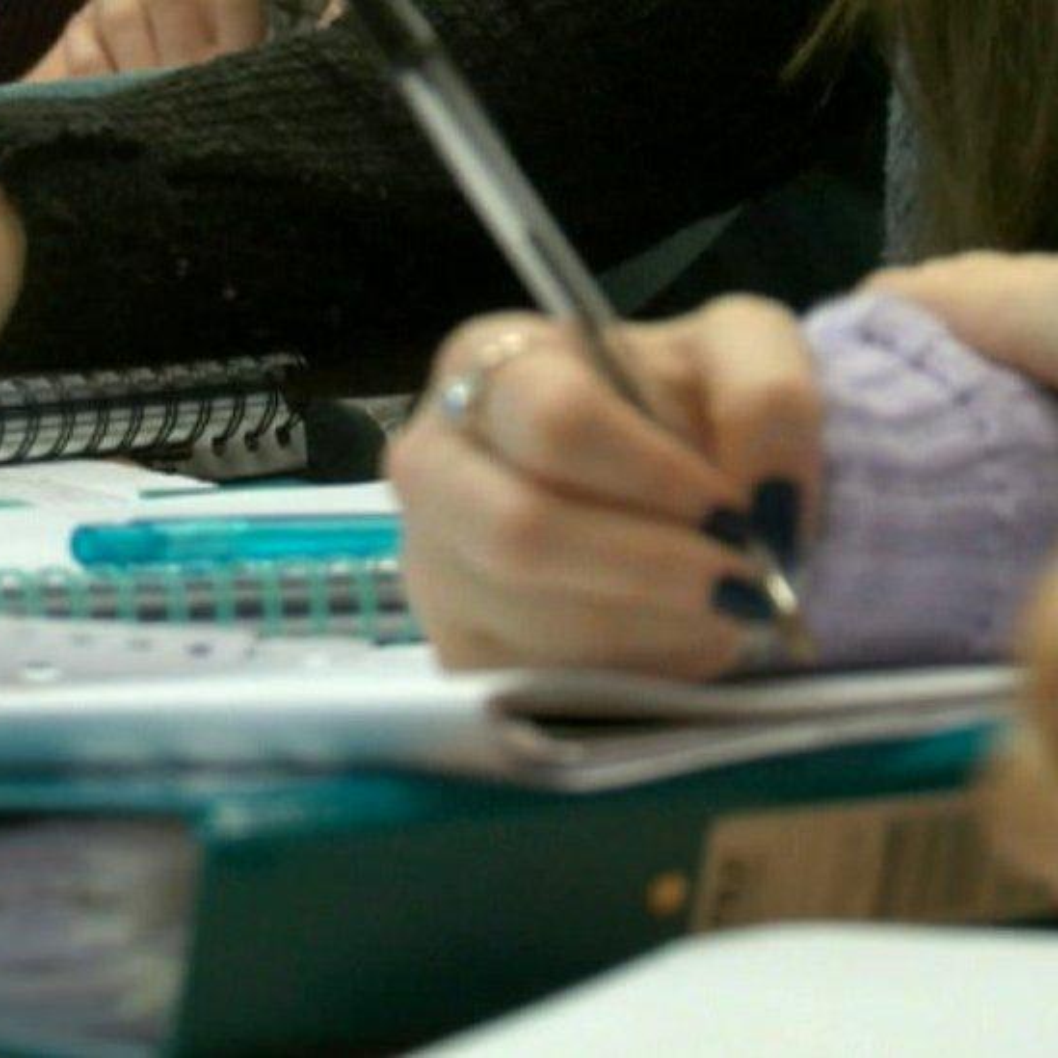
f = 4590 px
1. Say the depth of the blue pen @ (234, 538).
approximately 116.8 cm
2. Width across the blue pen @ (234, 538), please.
approximately 1.1 cm
